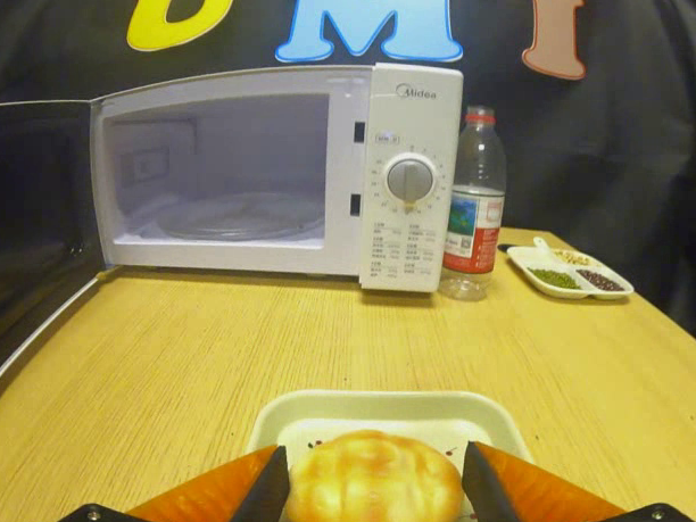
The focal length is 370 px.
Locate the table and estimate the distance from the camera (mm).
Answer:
(188, 358), 265 mm

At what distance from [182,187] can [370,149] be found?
0.752 feet

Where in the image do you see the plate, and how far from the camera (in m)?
[381,411], 0.200 m

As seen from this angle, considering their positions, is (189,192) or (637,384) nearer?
(637,384)

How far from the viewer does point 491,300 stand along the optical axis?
1.204 ft

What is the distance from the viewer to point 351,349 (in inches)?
11.28

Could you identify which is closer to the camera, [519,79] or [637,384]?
[637,384]

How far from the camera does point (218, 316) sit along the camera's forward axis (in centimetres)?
33.2

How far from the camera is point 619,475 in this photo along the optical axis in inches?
5.49

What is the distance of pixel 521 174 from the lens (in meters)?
0.65

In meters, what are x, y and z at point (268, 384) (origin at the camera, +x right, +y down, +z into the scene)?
(-0.057, 0.097, 0.243)

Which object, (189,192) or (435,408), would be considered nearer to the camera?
(435,408)

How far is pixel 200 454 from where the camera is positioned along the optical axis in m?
0.17

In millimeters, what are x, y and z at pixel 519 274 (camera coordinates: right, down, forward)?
(216, 16, 438)

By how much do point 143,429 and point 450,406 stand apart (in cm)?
19.5

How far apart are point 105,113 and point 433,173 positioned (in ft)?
1.15

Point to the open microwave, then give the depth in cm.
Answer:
[279,172], 37.4 cm

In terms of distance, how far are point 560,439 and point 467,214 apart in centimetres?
24.4

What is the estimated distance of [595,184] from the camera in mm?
631

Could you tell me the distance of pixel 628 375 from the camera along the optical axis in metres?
0.23
